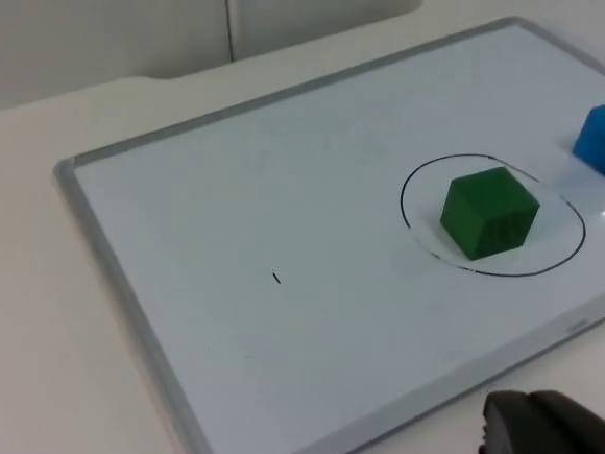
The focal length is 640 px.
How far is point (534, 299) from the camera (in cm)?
49.4
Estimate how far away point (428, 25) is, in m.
0.808
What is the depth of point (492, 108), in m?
0.668
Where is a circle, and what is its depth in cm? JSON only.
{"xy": [557, 235], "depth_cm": 53.9}
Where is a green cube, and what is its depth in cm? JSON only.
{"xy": [490, 211], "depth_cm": 49.1}
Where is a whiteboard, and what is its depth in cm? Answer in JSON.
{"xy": [305, 307], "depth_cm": 49.4}
